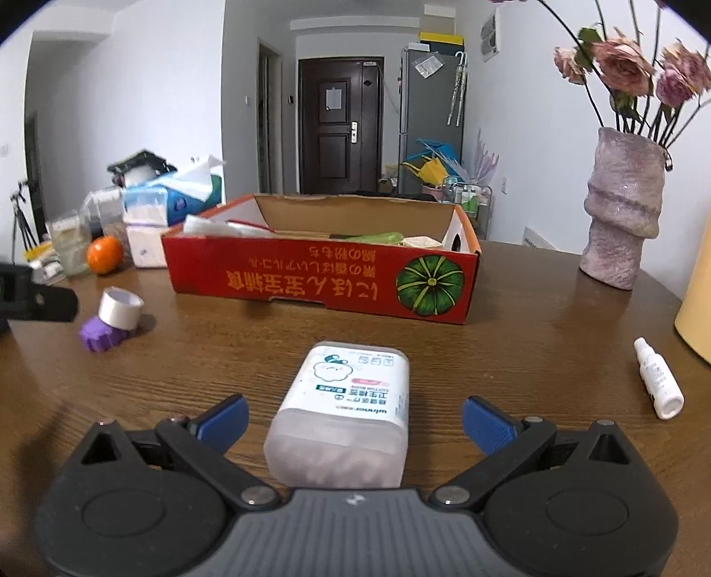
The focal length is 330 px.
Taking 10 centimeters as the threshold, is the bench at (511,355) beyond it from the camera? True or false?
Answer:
True
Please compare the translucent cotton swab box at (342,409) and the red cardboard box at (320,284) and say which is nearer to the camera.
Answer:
The translucent cotton swab box, it seems.
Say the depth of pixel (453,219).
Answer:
The camera is 43.6 centimeters from pixel (453,219).
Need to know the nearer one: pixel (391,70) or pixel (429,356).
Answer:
Going with pixel (429,356).
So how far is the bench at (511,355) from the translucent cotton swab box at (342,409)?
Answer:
I get 17.1 centimeters.
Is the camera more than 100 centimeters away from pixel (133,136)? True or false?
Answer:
True
